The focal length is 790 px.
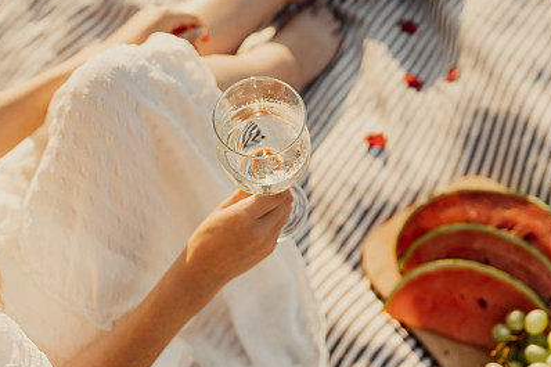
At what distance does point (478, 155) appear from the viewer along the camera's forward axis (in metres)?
2.58

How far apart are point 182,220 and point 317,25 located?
3.63 ft

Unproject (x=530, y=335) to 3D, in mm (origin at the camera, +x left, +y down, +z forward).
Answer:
(-716, 426, 2154)

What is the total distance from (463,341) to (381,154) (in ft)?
2.29

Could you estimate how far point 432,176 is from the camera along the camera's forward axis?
2570 mm

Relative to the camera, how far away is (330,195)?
2.57 meters

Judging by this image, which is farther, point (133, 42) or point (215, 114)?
point (133, 42)

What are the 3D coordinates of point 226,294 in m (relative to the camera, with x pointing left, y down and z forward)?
(0.13, 0.30, 2.10)

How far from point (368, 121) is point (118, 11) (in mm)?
1013

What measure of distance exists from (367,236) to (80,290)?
1.03 meters

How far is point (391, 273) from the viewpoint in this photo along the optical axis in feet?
7.84

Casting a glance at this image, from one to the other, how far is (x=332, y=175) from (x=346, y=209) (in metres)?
0.13

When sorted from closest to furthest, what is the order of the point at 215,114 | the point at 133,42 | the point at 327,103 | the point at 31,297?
the point at 215,114 → the point at 31,297 → the point at 133,42 → the point at 327,103

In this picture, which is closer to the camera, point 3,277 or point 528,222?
point 3,277

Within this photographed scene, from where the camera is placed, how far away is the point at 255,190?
4.95 ft

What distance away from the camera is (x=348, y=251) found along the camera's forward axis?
2485 mm

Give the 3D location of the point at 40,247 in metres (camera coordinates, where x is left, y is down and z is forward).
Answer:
(0.52, 0.14, 1.80)

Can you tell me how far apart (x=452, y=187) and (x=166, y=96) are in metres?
1.05

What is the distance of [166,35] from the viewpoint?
200cm

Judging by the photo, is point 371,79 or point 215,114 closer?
point 215,114

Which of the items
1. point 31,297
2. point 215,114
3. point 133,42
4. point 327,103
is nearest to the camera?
point 215,114

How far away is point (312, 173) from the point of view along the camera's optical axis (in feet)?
8.58

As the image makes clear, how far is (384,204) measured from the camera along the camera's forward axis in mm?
2545
